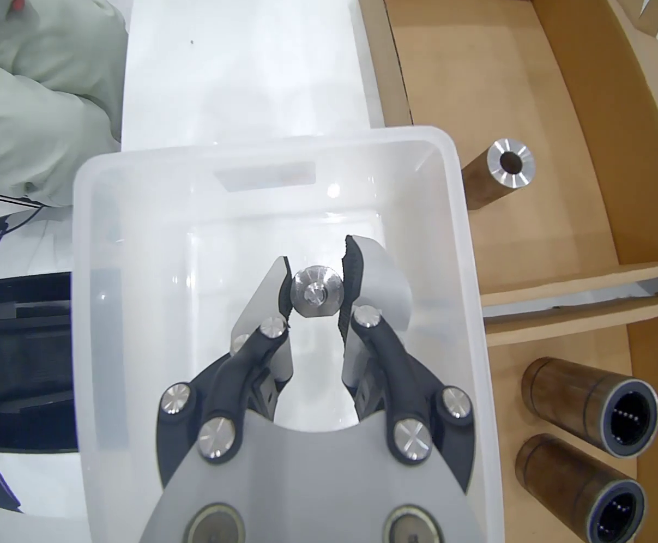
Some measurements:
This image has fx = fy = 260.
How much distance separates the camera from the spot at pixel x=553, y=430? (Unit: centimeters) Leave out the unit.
21.5
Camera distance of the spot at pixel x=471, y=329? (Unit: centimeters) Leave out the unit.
12.2
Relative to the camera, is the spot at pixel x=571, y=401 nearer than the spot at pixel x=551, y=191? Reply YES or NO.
YES
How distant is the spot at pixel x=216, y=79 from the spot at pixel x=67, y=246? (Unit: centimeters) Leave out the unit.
43.6
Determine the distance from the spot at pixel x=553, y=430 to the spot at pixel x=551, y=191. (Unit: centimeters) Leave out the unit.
21.3
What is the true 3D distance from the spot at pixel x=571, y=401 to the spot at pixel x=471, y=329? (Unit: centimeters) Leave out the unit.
12.8
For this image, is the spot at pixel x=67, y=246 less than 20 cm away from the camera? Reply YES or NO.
NO
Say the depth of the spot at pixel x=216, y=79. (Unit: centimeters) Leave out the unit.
23.5
